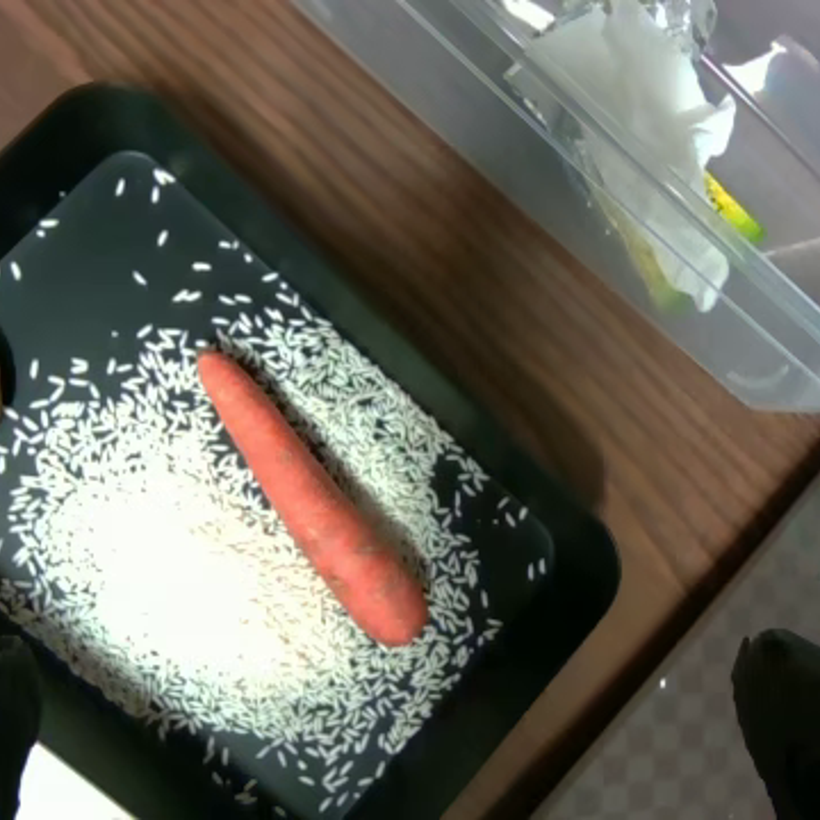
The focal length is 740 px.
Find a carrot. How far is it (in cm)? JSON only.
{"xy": [356, 561], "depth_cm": 27.7}
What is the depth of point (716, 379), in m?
0.341
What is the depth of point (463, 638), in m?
0.315
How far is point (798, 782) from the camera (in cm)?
8.4
